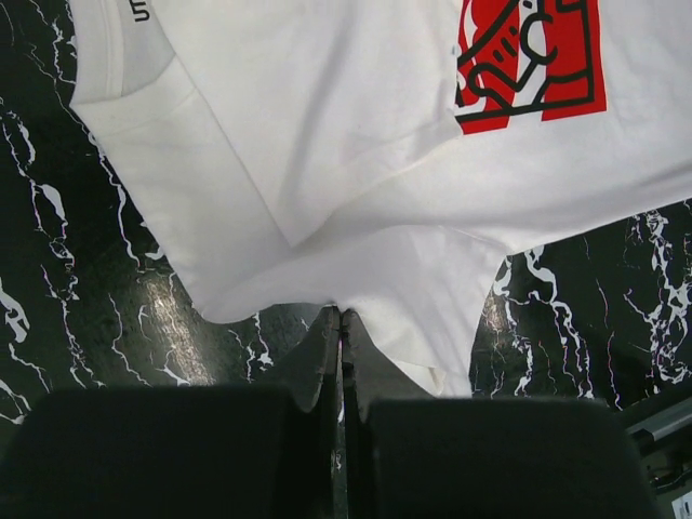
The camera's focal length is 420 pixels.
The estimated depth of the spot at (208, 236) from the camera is 33 centimetres.
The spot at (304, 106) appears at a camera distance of 33 centimetres.
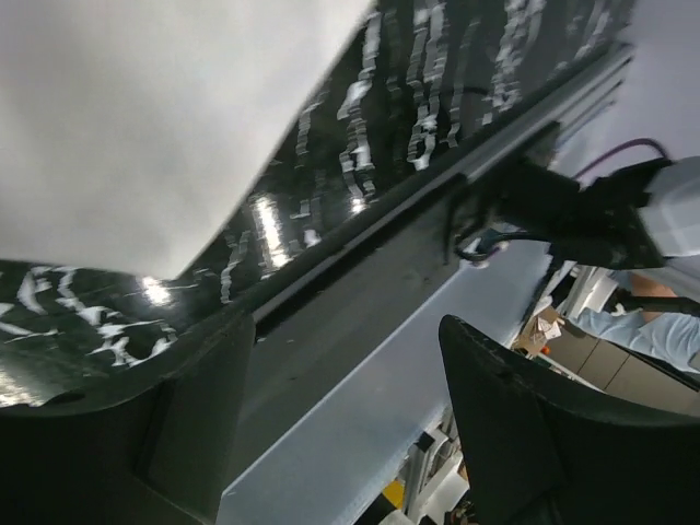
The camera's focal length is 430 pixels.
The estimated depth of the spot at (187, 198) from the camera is 17 centimetres.
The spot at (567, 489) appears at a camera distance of 6 centimetres.
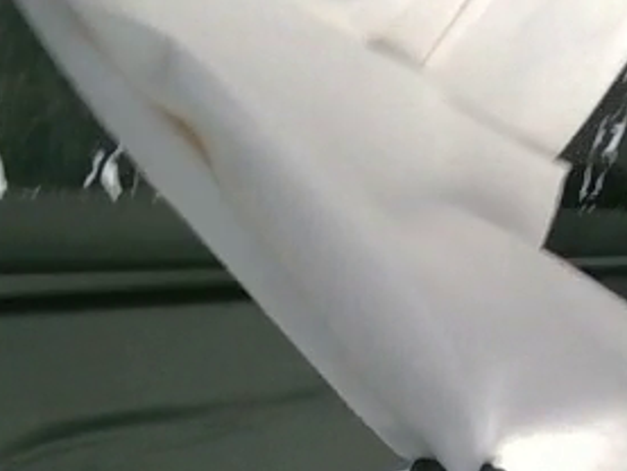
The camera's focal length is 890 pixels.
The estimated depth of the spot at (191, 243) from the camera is 32 centimetres.
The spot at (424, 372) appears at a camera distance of 14 centimetres.
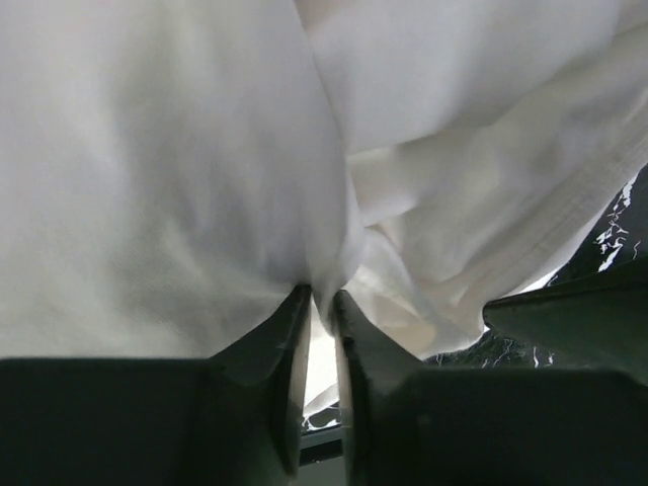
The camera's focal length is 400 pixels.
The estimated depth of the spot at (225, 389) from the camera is 4 centimetres.
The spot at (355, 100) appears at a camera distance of 10 centimetres.
